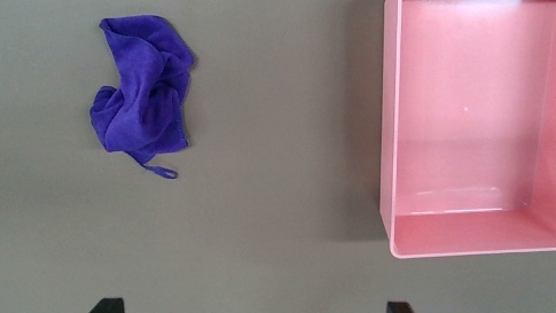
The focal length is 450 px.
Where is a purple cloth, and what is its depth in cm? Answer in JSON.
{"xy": [138, 118], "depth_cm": 51.5}
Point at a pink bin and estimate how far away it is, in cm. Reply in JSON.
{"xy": [499, 63], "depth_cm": 57.9}
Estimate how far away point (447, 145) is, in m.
0.607
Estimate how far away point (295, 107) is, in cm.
58.9
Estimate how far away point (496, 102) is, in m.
0.593
